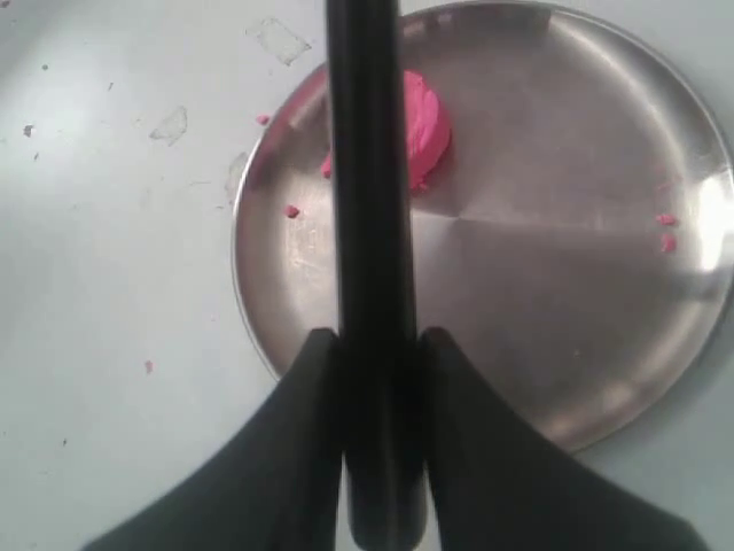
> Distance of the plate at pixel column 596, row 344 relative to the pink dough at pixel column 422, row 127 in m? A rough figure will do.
~0.15 metres
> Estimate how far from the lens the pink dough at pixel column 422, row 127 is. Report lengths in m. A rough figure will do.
~0.32 metres
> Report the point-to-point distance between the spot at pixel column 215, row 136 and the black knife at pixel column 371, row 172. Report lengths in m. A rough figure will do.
~0.34 metres
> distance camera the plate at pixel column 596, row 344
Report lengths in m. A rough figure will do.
~0.28 metres
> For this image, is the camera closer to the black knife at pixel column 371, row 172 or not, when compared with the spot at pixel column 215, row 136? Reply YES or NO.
YES
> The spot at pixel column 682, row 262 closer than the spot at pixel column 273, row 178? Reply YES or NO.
YES
